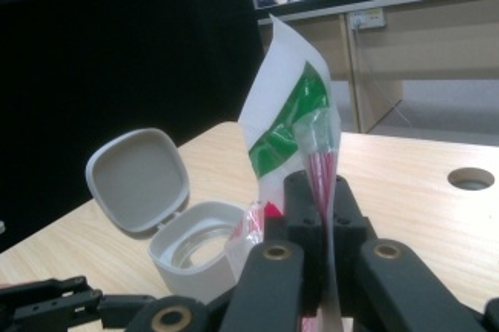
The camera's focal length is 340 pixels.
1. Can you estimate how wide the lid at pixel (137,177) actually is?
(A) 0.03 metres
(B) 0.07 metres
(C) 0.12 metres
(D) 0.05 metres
(B) 0.07 metres
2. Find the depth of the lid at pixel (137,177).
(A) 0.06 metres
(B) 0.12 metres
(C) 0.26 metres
(C) 0.26 metres
